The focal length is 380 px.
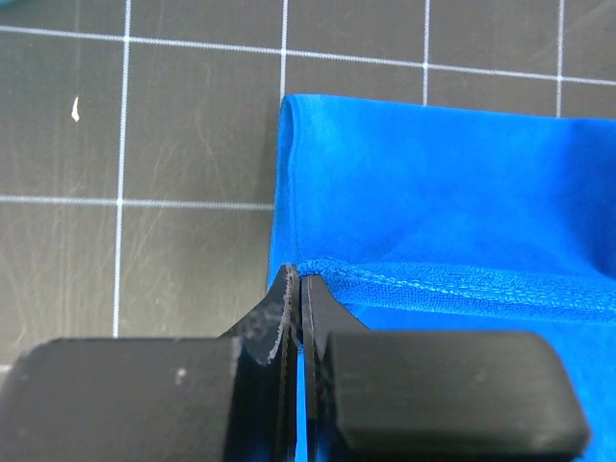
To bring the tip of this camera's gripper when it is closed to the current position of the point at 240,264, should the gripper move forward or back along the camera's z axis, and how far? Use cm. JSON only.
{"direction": "forward", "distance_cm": 10.8}

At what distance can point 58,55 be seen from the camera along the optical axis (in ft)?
0.800

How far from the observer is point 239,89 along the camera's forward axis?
25.9 cm

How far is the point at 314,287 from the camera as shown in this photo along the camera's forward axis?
12.2cm

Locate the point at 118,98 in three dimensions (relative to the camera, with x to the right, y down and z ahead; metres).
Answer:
(-0.126, -0.089, 0.248)

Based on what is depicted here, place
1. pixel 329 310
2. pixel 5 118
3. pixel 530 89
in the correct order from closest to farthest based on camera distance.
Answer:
pixel 329 310 < pixel 5 118 < pixel 530 89

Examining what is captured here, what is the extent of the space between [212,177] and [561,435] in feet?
0.812

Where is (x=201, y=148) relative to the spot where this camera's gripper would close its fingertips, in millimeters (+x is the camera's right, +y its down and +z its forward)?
(-69, -75, 106)

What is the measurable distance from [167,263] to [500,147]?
249 mm

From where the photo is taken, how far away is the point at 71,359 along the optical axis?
0.109 feet

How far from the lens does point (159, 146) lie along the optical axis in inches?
9.90

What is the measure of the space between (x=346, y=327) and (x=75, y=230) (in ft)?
0.736

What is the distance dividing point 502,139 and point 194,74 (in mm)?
224

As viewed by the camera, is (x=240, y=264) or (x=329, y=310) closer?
(x=329, y=310)

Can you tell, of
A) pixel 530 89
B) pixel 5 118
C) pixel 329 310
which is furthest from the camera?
pixel 530 89

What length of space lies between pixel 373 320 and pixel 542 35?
0.256m

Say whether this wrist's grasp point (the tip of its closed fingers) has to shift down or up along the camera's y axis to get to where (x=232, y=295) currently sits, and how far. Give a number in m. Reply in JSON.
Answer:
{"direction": "down", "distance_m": 0.024}

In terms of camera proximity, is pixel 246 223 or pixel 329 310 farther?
pixel 246 223

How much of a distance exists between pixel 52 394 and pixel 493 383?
0.037 m

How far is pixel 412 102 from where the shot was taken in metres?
0.274

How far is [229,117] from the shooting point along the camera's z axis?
0.258m

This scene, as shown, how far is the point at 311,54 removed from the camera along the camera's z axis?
0.266 metres

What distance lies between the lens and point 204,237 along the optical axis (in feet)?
0.834

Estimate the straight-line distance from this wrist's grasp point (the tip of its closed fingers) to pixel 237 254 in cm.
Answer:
11.7

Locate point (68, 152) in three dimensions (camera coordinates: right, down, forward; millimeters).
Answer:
(-157, -53, 244)

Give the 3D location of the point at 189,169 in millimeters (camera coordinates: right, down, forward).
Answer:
(-81, -43, 254)
